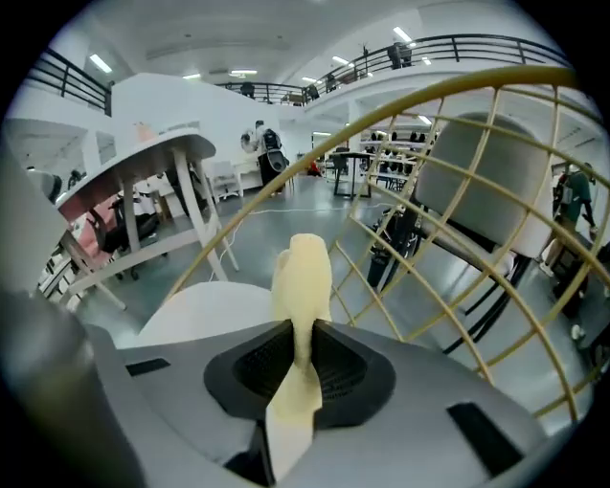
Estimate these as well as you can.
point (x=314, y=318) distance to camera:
10.0 centimeters
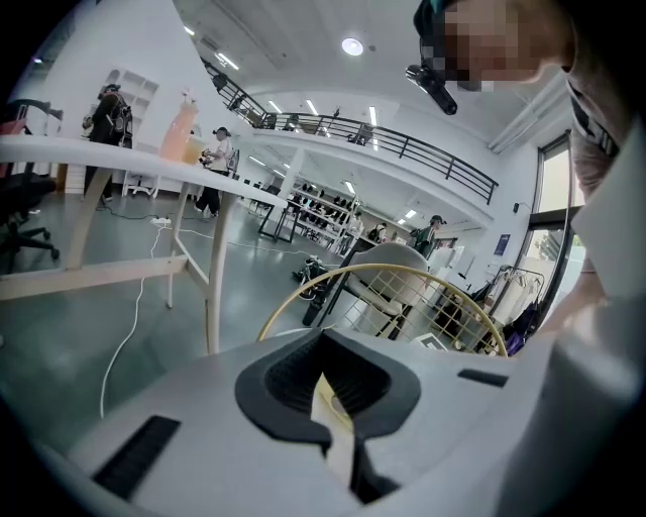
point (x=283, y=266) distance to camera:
187.1 centimeters
